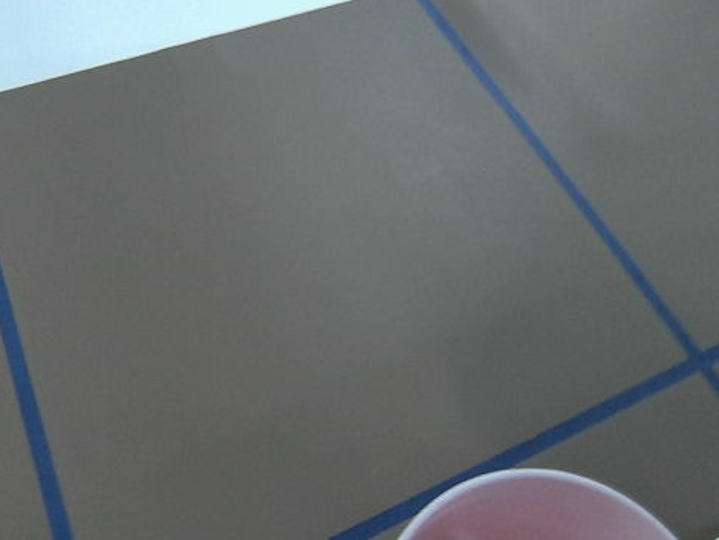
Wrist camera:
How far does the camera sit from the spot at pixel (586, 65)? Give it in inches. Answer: 24.3
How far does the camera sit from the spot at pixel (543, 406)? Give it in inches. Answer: 17.7
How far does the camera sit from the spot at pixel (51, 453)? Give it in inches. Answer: 15.7
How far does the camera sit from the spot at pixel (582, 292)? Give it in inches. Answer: 19.6
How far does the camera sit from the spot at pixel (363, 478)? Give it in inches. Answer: 16.3
